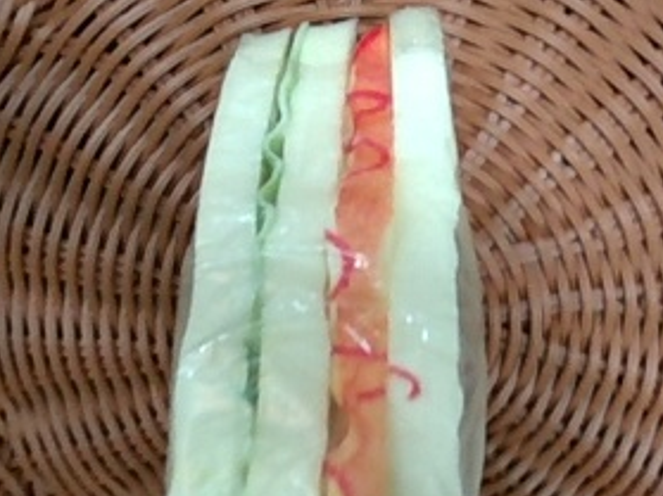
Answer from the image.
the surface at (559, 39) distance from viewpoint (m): 0.221
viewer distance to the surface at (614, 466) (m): 0.237
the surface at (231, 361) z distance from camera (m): 0.160
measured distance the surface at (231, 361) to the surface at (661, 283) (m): 0.121
